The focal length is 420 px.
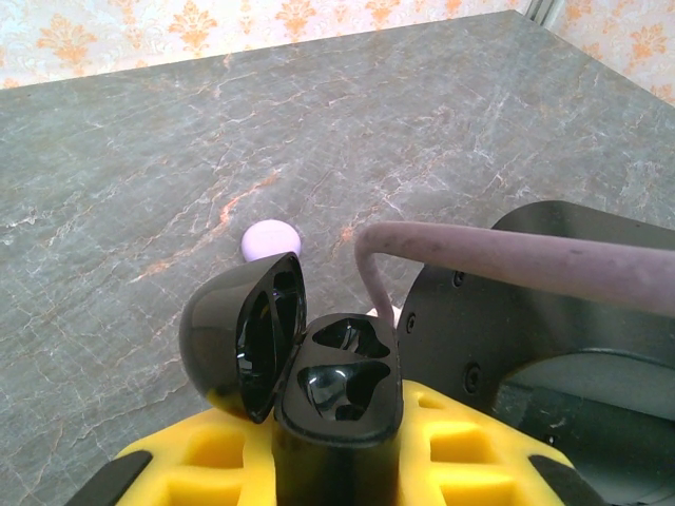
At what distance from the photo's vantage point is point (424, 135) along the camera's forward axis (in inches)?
19.25

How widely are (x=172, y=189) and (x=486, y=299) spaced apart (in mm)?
363

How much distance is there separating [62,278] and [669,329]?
371 mm

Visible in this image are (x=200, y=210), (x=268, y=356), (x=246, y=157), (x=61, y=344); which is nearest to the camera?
(x=268, y=356)

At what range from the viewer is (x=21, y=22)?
0.44 m

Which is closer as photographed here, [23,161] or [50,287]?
[50,287]

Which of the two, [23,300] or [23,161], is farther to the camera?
[23,161]

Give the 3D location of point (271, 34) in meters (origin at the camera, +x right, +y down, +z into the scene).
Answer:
(-0.085, -0.306, 0.575)

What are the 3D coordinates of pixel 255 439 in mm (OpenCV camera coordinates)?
(-12, 29, 66)

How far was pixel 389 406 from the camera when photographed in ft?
0.21

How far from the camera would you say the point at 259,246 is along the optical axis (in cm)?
33.9

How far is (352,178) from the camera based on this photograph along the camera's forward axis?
0.43m

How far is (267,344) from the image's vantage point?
75mm

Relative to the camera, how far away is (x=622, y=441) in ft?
0.28

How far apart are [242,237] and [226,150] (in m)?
0.12

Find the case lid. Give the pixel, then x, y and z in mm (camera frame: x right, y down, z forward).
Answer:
[238, 337], at (-14, 13, 62)

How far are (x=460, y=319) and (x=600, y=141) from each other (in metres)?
0.54

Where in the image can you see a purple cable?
[506,253]

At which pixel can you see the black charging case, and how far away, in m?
(343,364), 0.077 m

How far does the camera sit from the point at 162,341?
30.2cm
